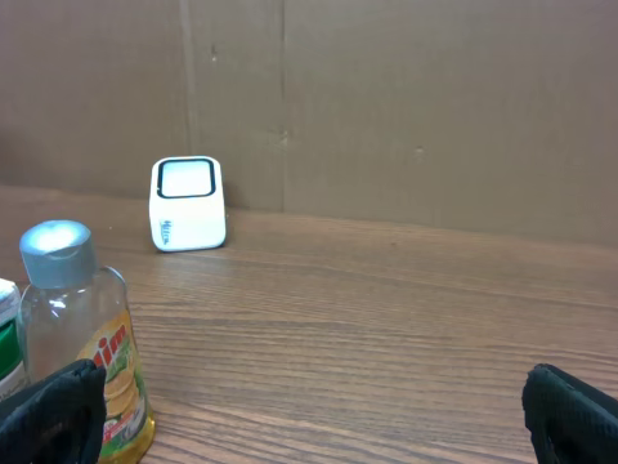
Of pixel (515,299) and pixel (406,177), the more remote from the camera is pixel (406,177).
